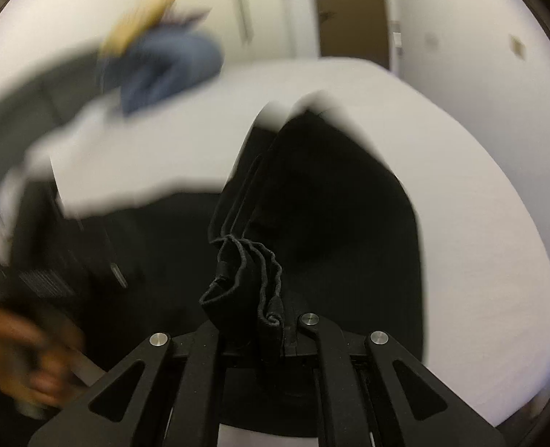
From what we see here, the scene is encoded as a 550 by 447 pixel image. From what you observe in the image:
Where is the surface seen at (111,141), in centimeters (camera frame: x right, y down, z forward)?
(-58.9, -29.4, 61.5)

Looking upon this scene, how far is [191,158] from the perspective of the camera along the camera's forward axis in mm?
402

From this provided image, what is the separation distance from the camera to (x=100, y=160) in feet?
1.700

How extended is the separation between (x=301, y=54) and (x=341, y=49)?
468 mm

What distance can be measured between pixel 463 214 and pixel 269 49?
7.960 ft

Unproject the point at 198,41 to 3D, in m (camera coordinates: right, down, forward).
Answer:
(-0.319, -0.772, 0.678)

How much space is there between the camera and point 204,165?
0.375 metres

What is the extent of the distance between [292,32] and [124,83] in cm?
182.9

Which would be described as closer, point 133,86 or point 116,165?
point 116,165

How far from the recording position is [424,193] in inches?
9.96

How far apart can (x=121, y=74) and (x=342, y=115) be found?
102.7cm

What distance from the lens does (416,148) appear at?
0.324 m

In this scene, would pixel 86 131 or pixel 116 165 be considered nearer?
pixel 116 165

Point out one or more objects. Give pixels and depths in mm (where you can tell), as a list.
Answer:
- bed (472, 220)
- leg (328, 201)
- pants (247, 274)
- blue-grey garment (164, 70): 687 mm

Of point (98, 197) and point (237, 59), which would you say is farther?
point (237, 59)

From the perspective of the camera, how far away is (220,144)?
1.384 ft

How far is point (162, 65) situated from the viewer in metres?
0.673

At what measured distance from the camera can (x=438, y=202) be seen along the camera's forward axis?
238 millimetres
